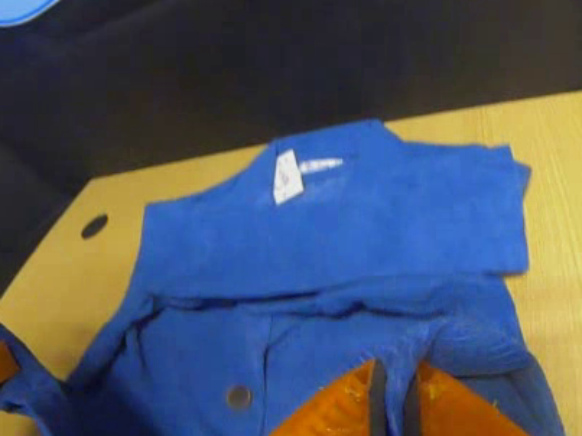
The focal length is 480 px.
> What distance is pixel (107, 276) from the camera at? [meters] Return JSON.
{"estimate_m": 0.546}
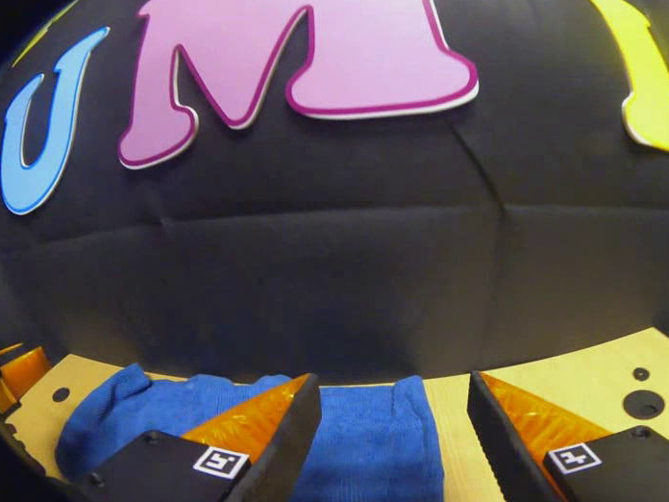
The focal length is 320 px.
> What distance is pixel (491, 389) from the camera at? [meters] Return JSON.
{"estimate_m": 0.107}
